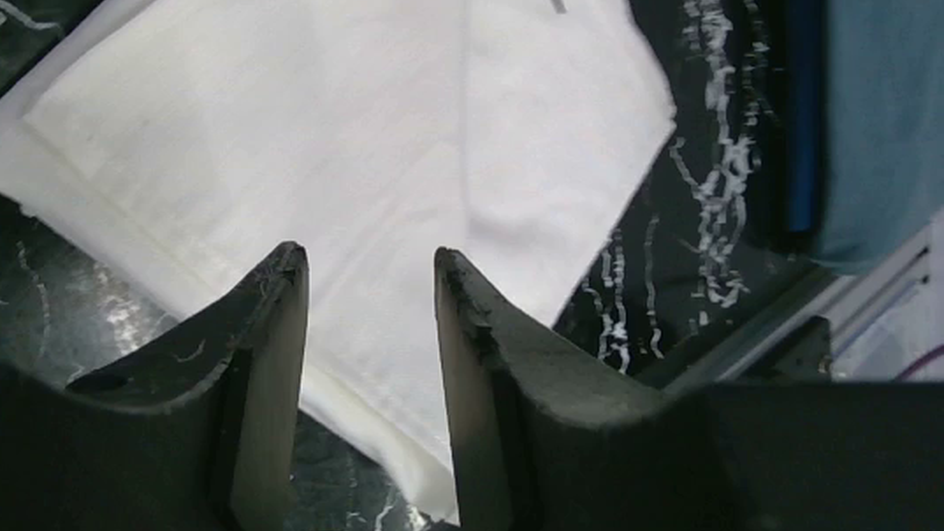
1. Tell me the along-axis distance from the gripper's tips to the cloth located at [378, 62].
A: 11.3 cm
B: 19.3 cm
A: 11.3 cm
